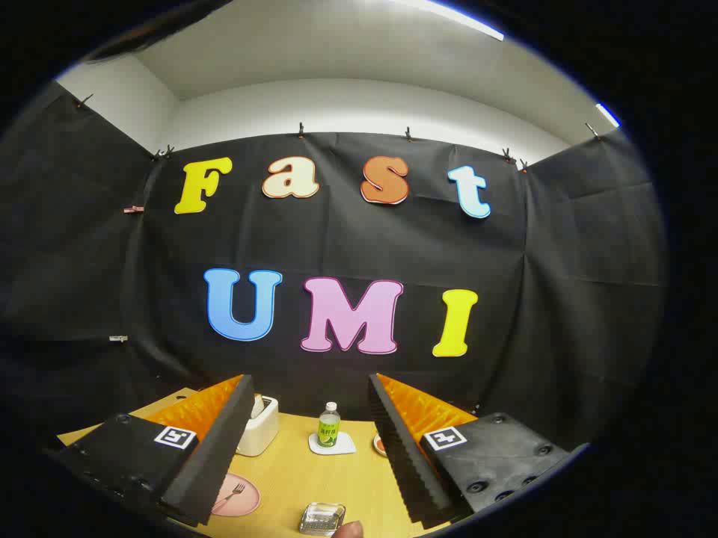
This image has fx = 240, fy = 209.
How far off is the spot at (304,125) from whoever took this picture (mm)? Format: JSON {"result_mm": 1052}
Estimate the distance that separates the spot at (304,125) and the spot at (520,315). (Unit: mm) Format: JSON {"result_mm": 1453}
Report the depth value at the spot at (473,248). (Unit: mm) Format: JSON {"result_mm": 934}
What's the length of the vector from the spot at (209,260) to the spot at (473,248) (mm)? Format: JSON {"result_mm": 1100}
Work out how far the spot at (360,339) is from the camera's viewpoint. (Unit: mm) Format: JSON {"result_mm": 873}
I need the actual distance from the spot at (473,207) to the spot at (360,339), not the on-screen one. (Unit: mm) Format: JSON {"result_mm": 783}
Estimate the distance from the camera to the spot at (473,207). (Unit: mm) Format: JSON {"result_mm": 958}
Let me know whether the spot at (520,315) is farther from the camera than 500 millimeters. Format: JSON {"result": true}
